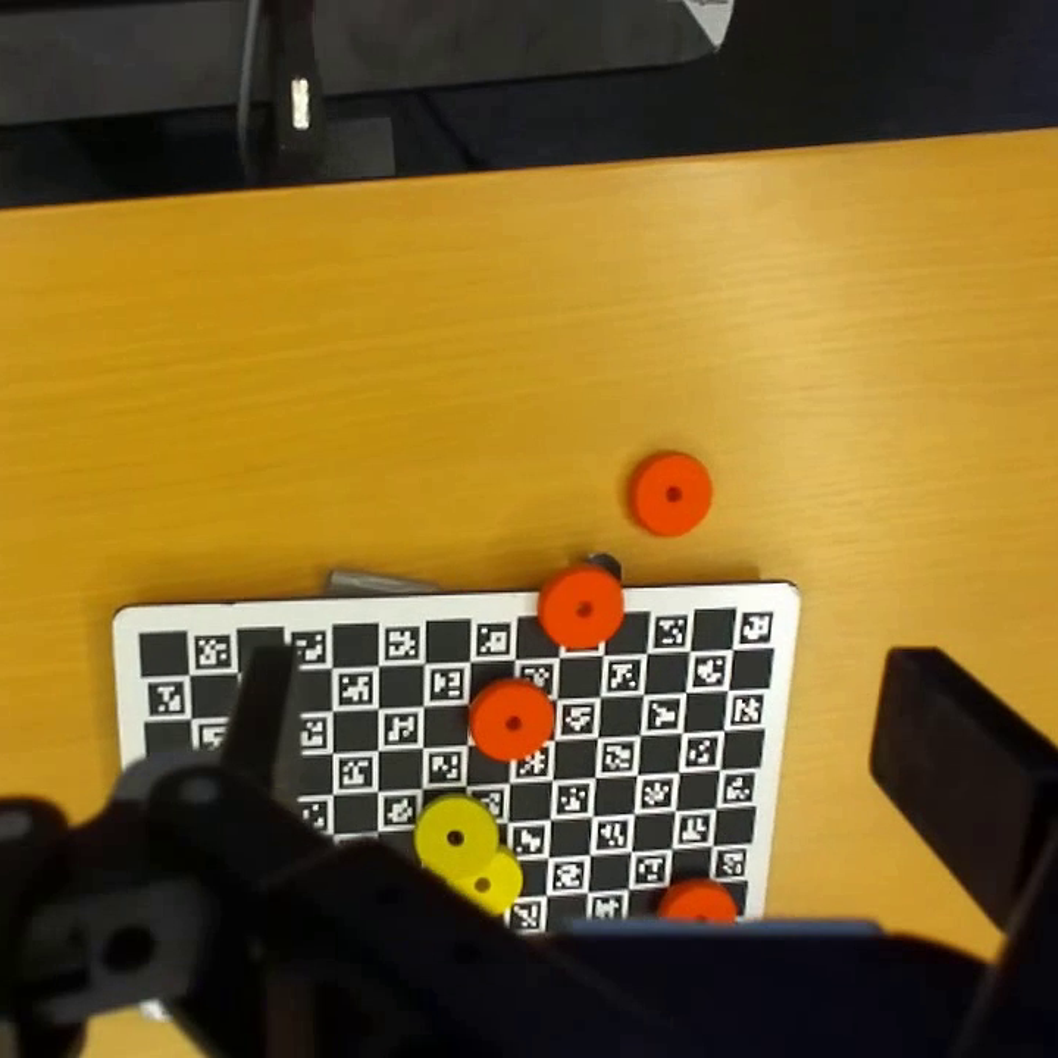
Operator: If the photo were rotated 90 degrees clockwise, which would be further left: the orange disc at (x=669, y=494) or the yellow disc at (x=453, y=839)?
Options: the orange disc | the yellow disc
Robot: the yellow disc
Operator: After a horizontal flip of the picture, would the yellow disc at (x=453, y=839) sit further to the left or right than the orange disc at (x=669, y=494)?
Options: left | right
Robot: right
